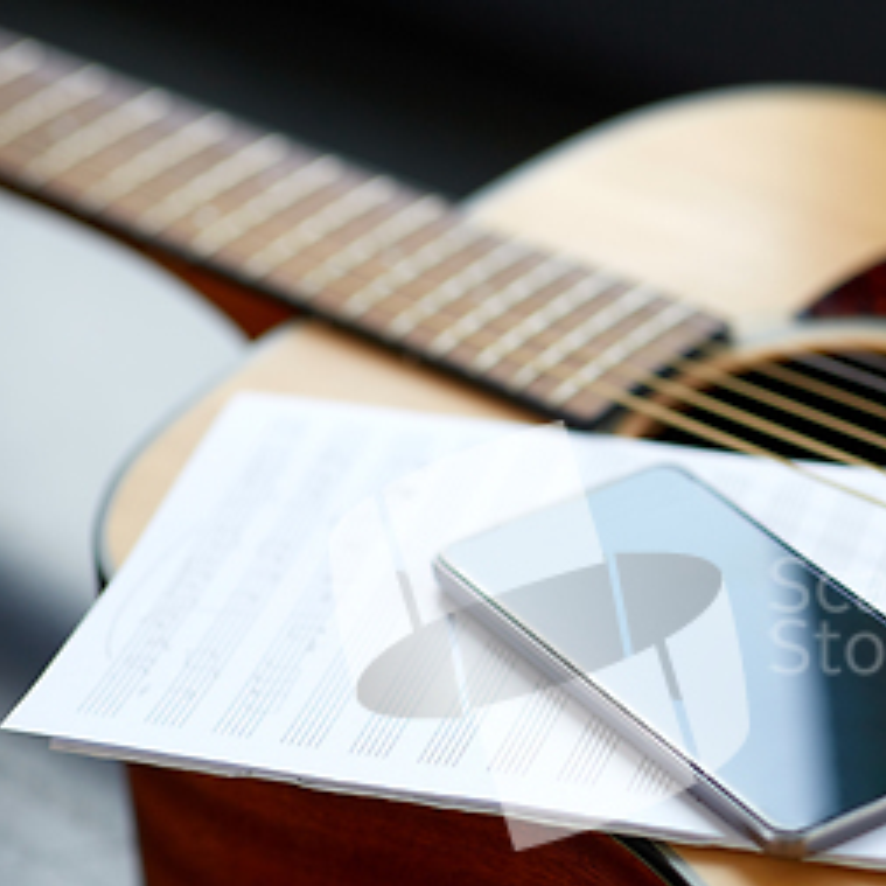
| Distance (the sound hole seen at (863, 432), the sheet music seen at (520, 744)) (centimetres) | 15.9 |
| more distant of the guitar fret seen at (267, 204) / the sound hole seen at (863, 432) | guitar fret |
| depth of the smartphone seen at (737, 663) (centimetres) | 56.6 |
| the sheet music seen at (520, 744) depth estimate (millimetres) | 553 |
